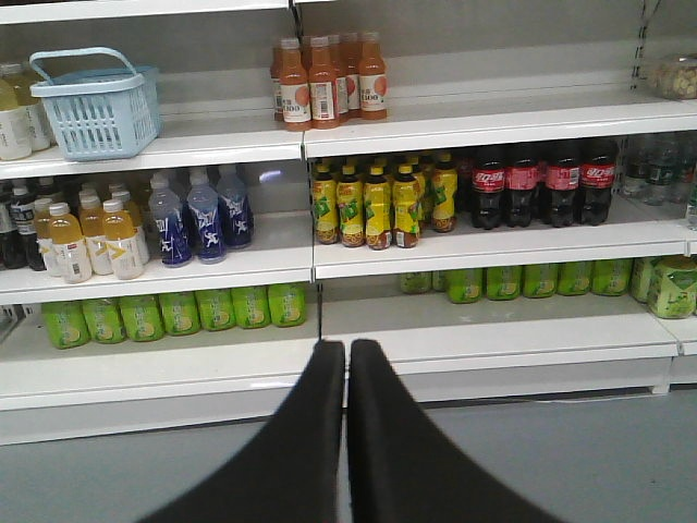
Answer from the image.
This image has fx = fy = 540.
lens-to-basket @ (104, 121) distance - 1.06 m
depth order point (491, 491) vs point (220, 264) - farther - Point (220, 264)
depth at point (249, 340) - 1.45 m
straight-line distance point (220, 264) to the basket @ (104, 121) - 0.42 m
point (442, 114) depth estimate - 1.31 m
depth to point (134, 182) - 1.35 m
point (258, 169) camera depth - 1.52 m
